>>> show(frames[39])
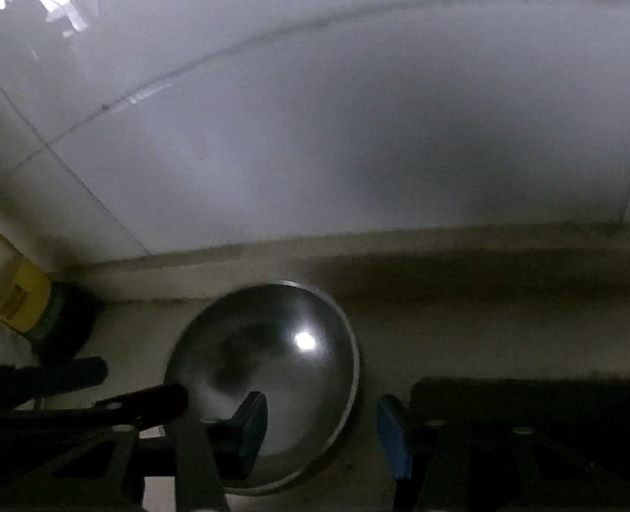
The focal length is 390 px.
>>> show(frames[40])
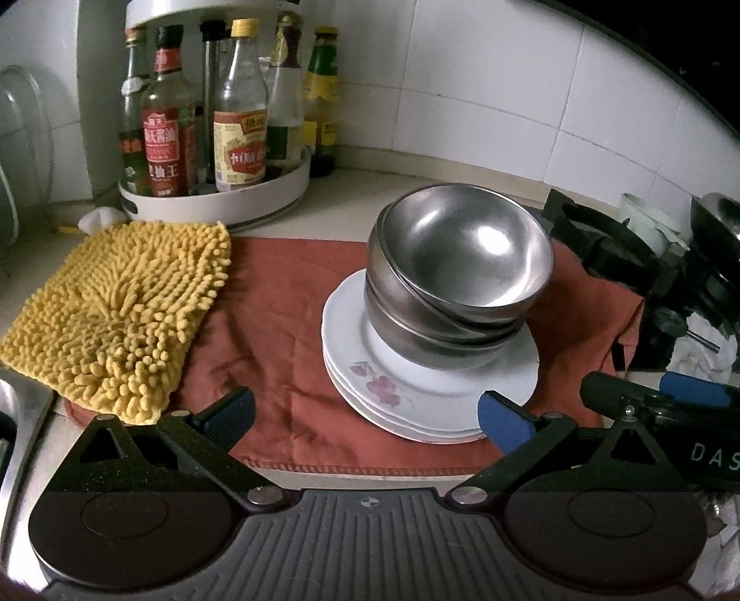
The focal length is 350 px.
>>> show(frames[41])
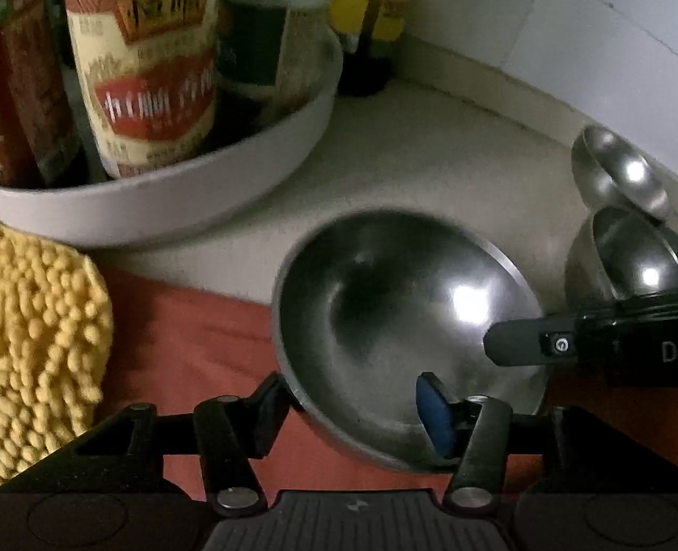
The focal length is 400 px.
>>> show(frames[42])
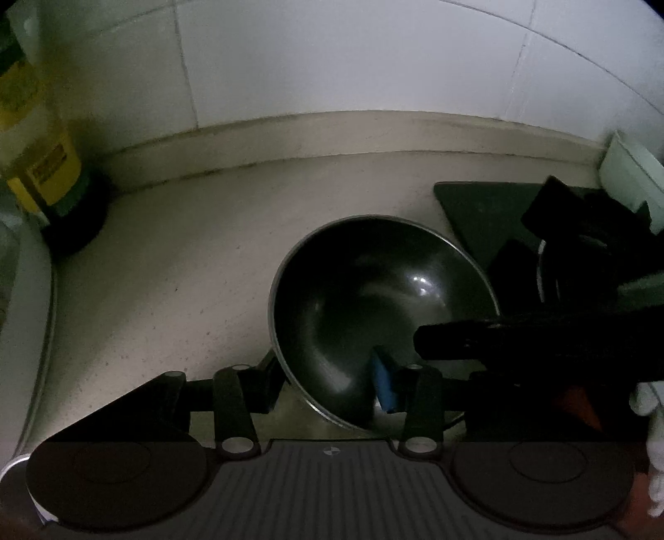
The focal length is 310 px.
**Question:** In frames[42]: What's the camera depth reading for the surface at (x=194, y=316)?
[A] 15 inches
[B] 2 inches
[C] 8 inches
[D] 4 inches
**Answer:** [C]

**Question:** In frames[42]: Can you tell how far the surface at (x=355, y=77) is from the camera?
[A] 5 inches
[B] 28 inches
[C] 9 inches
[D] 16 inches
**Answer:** [C]

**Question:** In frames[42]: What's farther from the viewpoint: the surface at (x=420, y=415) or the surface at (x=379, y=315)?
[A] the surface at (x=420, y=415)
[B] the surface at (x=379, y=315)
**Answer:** [B]

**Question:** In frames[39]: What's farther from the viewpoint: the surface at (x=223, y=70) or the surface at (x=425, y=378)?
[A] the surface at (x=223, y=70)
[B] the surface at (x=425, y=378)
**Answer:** [B]

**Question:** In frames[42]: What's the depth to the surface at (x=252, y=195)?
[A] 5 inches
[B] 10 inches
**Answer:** [B]

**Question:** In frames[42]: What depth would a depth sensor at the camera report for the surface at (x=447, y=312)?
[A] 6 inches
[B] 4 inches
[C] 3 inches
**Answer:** [A]

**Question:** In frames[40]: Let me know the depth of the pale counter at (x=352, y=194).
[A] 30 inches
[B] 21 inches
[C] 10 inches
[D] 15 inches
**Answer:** [B]

